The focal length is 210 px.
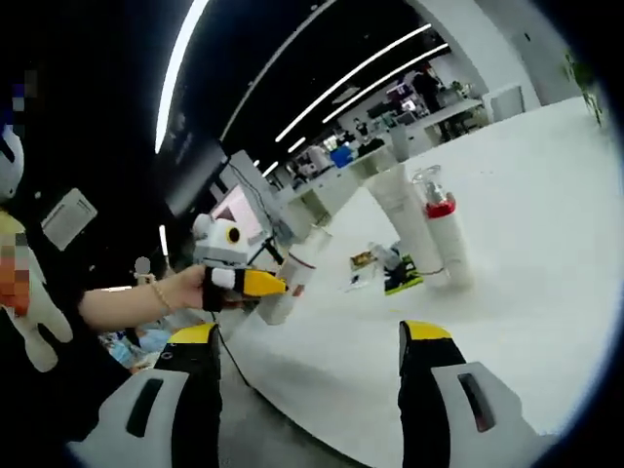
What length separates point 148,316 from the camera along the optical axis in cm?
25.4

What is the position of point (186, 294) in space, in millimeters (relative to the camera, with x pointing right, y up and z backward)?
(-192, -94, -277)

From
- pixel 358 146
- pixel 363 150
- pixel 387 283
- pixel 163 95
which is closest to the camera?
pixel 387 283

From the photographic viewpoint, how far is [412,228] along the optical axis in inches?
9.37

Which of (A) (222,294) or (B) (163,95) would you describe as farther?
(B) (163,95)

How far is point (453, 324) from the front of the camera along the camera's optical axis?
19.5 cm

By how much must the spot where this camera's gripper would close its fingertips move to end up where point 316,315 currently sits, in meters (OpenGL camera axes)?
(0.006, -0.115, -0.288)

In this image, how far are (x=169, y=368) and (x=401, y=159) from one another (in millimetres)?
2330

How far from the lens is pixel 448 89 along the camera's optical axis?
7.767 ft

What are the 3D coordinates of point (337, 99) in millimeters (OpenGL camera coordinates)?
(817, 3768, -4821)

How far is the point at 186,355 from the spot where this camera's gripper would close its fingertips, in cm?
8.8

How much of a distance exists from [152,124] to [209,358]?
287.7cm

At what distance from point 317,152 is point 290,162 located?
3.428ft

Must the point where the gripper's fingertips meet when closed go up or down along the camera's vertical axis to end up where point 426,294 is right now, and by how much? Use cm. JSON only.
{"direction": "down", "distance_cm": 3.5}

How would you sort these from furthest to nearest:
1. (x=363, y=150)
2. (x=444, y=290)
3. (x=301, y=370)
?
(x=363, y=150)
(x=301, y=370)
(x=444, y=290)

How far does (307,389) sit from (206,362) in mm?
258

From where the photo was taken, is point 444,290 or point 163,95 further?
point 163,95

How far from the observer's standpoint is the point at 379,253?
0.403 metres

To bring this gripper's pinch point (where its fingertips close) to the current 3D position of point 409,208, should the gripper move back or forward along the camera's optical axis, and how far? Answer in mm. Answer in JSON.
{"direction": "forward", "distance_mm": 101}

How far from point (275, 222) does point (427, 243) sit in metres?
4.217

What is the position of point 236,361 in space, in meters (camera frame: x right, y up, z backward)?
(-0.180, -0.316, -0.426)

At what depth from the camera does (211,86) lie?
2.057 metres

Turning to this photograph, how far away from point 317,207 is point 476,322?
406.4 centimetres

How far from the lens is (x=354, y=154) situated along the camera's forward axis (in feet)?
8.759

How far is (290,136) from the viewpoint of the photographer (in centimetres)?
529.5

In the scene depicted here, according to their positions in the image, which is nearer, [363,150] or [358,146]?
[363,150]

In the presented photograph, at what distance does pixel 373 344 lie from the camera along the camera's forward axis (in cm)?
26.0
